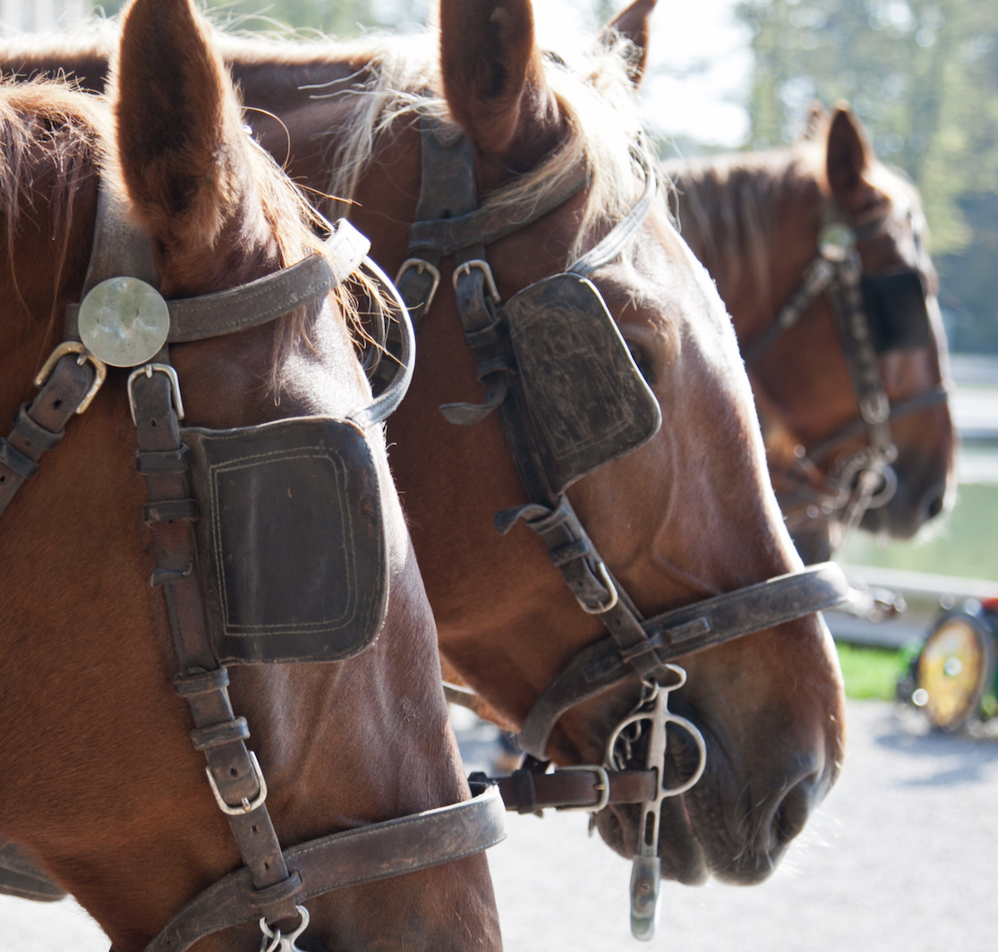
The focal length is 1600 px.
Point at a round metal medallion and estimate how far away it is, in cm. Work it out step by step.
Location: (123, 321)
Endpoints: (80, 305), (166, 337)
Apparent span = √((166 − 80)² + (337 − 305)²) = 92 px
Physical span ≈ 5.5 cm
Depth = focal length × physical span / apparent span = 1600 × 5.5 / 92 = 95.7 cm
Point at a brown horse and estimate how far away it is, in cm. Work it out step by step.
Location: (819, 349)
Endpoints: (780, 149), (887, 533)
Apparent span = √((887 − 780)² + (533 − 149)²) = 399 px
Physical span ≈ 66.8 cm
Depth = focal length × physical span / apparent span = 1600 × 66.8 / 399 = 267.9 cm
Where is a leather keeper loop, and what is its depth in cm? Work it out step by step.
Location: (219, 734)
Endpoints: (192, 741), (249, 726)
Apparent span = √((249 − 192)² + (741 − 726)²) = 59 px
Physical span ≈ 3.5 cm
Depth = focal length × physical span / apparent span = 1600 × 3.5 / 59 = 94.9 cm
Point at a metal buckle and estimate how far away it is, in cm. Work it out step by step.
Location: (81, 362)
Endpoints: (49, 355), (103, 384)
Apparent span = √((103 − 49)² + (384 − 355)²) = 61 px
Physical span ≈ 3.7 cm
Depth = focal length × physical span / apparent span = 1600 × 3.7 / 61 = 97.0 cm
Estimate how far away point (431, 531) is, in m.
1.351
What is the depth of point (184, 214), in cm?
96.0
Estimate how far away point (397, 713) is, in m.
1.043
